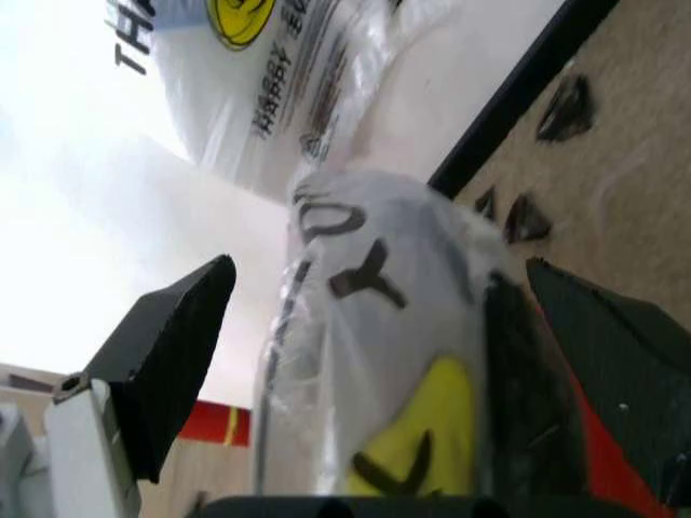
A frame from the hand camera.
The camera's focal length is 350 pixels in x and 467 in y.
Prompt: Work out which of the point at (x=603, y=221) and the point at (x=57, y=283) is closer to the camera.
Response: The point at (x=603, y=221).

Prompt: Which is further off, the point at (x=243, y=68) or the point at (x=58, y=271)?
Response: The point at (x=58, y=271).

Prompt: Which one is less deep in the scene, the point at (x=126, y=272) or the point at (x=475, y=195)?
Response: The point at (x=475, y=195).

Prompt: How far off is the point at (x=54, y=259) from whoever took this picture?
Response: 55.4 cm.

